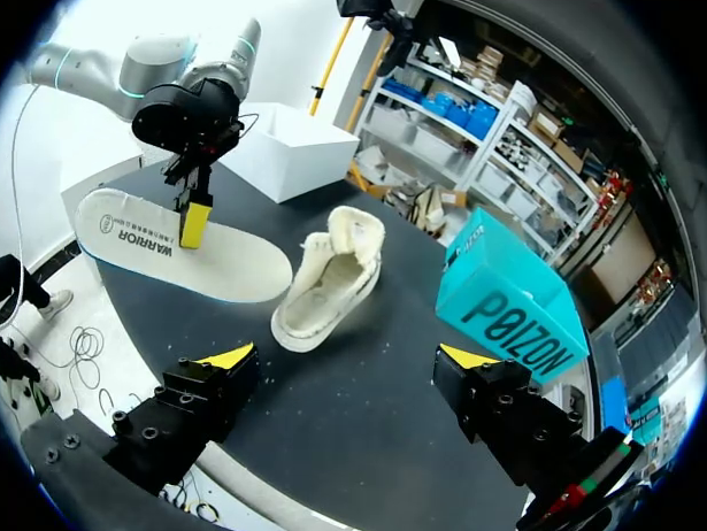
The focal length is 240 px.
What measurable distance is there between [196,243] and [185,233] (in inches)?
0.55

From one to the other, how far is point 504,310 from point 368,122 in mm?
2390

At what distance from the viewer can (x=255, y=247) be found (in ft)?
0.841

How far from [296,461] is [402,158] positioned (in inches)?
98.77

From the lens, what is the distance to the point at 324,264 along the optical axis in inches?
14.68

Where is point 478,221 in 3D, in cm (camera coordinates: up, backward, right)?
(10.3, -50.9, 29.4)

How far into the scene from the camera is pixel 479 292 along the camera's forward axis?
0.395m

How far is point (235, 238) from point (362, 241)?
20.1 centimetres

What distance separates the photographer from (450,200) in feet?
6.451

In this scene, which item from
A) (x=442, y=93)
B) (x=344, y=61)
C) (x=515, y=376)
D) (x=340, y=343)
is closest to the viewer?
(x=515, y=376)

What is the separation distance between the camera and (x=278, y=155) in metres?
0.459

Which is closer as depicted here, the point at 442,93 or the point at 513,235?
the point at 513,235

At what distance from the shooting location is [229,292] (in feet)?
0.668

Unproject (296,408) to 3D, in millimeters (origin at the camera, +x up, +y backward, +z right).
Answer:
(-177, -257, -70)

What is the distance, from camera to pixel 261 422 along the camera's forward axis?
0.750 ft

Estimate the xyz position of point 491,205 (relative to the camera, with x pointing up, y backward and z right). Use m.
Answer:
(0.555, -1.932, 1.273)

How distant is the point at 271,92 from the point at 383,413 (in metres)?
2.010

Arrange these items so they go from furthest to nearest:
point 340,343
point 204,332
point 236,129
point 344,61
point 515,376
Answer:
point 344,61 → point 340,343 → point 204,332 → point 236,129 → point 515,376

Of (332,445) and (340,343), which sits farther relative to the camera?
(340,343)

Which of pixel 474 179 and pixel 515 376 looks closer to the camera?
pixel 515 376

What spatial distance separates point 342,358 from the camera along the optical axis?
1.086ft

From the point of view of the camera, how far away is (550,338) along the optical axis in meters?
0.364

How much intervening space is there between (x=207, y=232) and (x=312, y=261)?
162 millimetres
